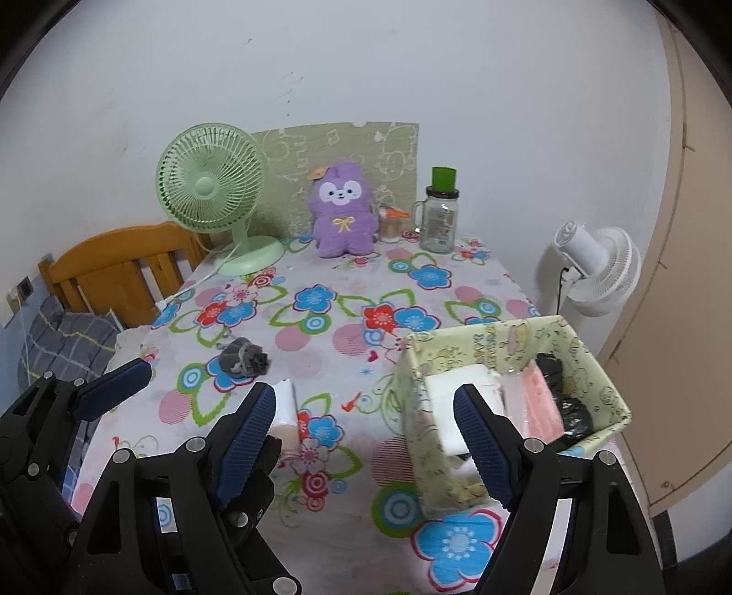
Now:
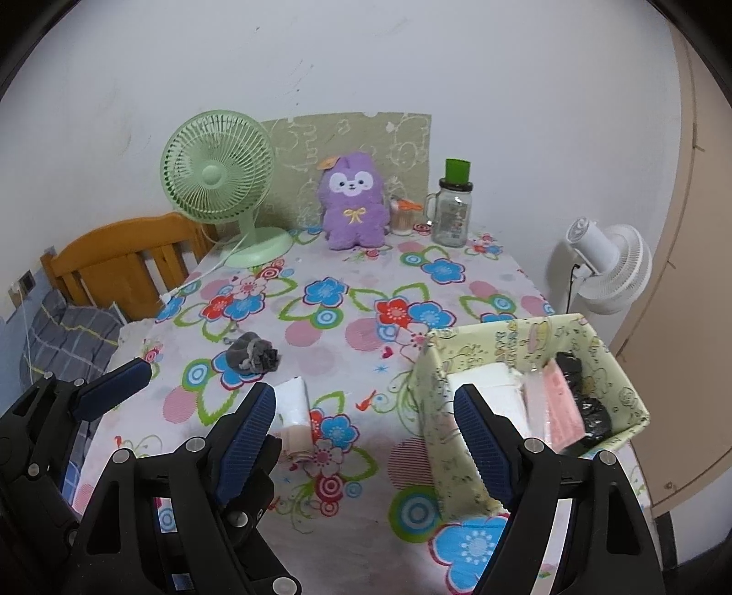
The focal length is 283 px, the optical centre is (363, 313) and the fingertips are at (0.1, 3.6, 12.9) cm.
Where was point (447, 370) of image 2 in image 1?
[427, 372]
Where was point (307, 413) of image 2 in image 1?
[294, 414]
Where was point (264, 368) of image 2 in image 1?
[255, 371]
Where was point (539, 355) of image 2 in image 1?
[519, 357]
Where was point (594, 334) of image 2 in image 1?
[574, 335]
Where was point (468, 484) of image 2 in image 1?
[440, 477]
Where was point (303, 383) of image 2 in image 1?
[291, 386]
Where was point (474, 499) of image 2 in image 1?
[446, 492]
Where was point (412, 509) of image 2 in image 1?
[394, 505]
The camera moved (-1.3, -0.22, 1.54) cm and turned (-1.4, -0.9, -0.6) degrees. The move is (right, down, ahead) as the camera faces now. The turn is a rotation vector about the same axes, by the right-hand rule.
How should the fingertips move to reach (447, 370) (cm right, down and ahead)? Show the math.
In image 1: (427, 372)
Lens distortion: too large to triangulate
Depth ~ 26.6 cm
Right of the camera ~ 8.3 cm
Down from the camera ~ 5.7 cm
From the fingertips = (right, down, depth) - fingertips = (8.3, 5.7, 26.6) - (0.1, 3.6, 12.9) = (8.2, 2.1, 13.7) cm
Would the fingertips close on that exact spot? no
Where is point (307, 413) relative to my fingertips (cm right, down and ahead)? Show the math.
In image 1: (294, 414)
Lens distortion: small
With the camera's turn undone = (294, 414) rotated by (1.4, 0.9, 0.6) degrees = (298, 405)
Parallax in x = 298 - 307 = -9 px, too small to triangulate
Depth ~ 27.4 cm
Right of the camera ~ -5.8 cm
Down from the camera ~ 10.3 cm
From the fingertips = (right, down, depth) - fingertips = (-5.8, 10.3, 27.4) - (0.1, 3.6, 12.9) = (-5.9, 6.7, 14.5) cm
Would the fingertips close on that exact spot? no
